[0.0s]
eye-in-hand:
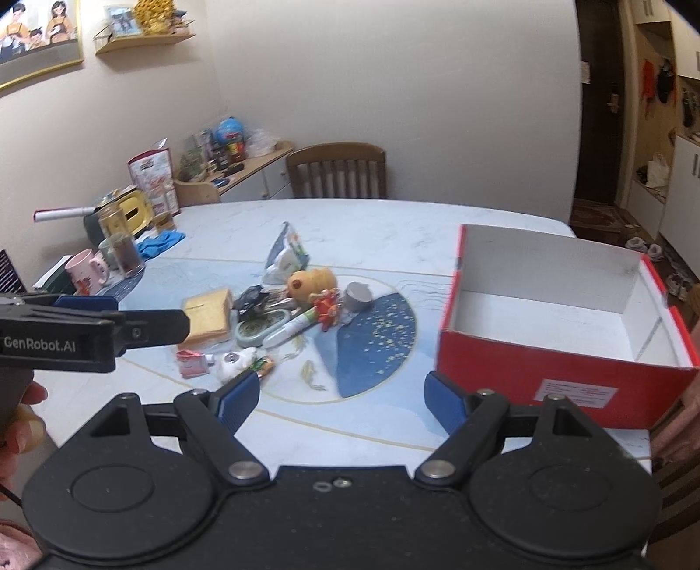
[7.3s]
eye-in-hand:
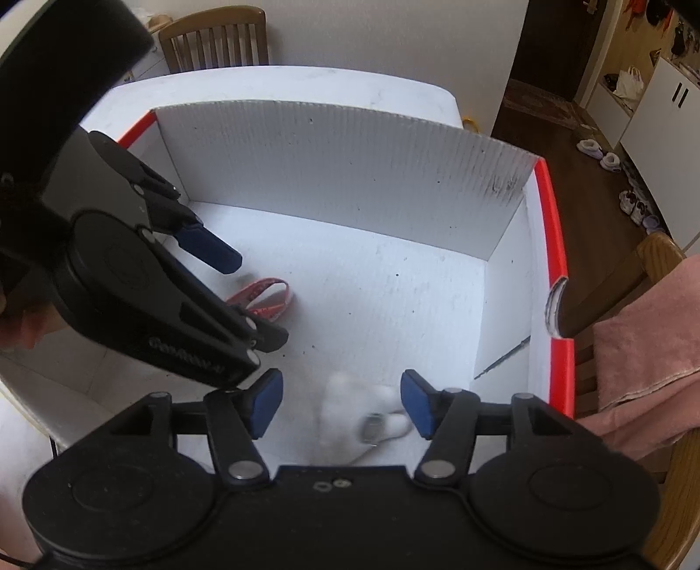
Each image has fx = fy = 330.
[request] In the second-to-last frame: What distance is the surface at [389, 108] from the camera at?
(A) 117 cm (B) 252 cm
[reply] A
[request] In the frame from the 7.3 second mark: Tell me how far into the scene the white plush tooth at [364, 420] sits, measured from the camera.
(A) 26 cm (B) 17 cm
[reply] B
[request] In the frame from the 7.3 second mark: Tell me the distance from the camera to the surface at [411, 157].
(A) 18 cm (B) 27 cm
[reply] A
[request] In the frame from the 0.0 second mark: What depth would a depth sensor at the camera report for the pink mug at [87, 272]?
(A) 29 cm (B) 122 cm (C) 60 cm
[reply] C
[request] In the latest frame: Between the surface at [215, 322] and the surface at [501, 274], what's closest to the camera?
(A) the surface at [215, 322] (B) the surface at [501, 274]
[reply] A
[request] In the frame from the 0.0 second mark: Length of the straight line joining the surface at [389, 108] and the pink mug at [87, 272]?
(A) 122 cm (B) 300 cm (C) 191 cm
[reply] A
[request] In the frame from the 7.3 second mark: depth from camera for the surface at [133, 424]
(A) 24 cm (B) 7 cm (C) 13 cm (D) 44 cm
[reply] B
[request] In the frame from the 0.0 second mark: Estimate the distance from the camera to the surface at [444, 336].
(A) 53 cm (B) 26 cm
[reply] B
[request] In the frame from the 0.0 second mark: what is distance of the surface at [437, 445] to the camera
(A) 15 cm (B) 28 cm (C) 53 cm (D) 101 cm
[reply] B
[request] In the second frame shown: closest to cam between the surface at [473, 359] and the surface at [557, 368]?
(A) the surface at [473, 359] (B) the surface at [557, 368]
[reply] B
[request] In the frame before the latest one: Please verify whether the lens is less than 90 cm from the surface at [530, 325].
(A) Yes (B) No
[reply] A
